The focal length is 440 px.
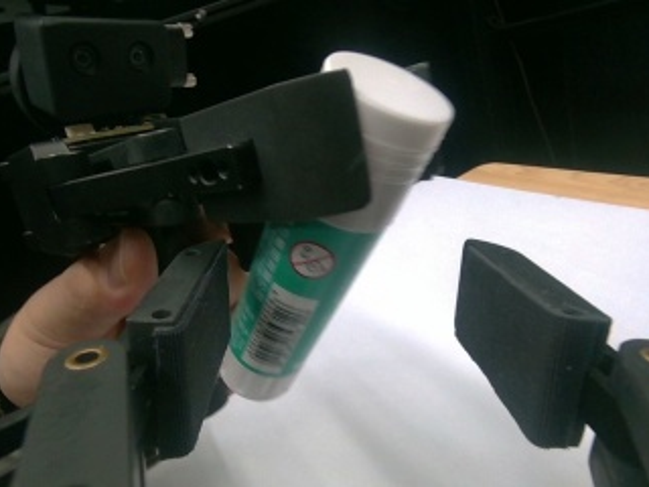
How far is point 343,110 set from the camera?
7.0 cm

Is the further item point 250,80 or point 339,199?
point 250,80

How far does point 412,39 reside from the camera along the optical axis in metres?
1.345

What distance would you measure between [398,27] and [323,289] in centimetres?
139.6

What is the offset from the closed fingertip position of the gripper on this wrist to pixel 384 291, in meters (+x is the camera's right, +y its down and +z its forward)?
(0.053, 0.038, 0.301)

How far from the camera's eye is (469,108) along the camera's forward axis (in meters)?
1.438

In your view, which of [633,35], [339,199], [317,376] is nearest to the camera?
[339,199]

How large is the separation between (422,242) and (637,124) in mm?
1266

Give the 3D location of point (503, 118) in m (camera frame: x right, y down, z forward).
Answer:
(0.560, -0.391, 1.414)

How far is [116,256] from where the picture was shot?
0.388 ft

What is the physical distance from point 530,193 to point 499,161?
1012mm

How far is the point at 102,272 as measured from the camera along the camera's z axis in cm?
11.9

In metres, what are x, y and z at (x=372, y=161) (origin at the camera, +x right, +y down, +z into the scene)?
(0.008, -0.014, 0.078)

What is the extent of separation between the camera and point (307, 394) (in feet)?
1.047

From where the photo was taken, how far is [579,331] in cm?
6.9

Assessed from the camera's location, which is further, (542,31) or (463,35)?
(463,35)

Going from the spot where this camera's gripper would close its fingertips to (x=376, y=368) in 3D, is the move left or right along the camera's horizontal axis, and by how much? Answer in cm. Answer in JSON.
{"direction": "right", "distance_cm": 3.6}

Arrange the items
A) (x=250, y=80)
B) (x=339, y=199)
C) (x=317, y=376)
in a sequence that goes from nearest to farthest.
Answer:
(x=339, y=199), (x=317, y=376), (x=250, y=80)

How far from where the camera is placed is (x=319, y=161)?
73 mm

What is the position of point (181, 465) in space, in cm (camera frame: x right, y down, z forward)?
(-9.7, 15.1, 29.3)

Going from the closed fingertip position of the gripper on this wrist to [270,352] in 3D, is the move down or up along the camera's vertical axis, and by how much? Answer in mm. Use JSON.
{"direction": "down", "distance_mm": 21}

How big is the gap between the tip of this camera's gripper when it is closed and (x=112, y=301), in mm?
63

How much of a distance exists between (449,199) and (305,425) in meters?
0.355

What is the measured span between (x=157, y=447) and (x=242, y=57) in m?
1.184

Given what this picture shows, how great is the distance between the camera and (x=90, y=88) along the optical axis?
0.142 m

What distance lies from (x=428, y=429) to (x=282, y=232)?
0.718 feet

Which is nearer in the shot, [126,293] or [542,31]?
[126,293]
